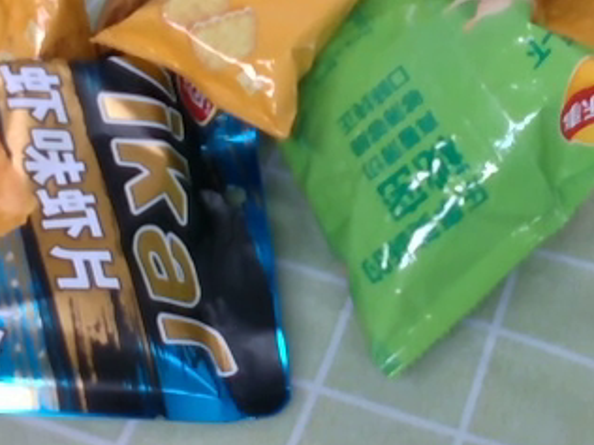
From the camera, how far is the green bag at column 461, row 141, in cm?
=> 35.4
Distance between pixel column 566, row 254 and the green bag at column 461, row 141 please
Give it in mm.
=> 71
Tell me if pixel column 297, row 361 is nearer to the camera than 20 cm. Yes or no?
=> no
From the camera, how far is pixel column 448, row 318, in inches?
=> 14.1
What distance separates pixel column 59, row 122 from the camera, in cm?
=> 36.4
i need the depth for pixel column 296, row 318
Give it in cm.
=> 37.9
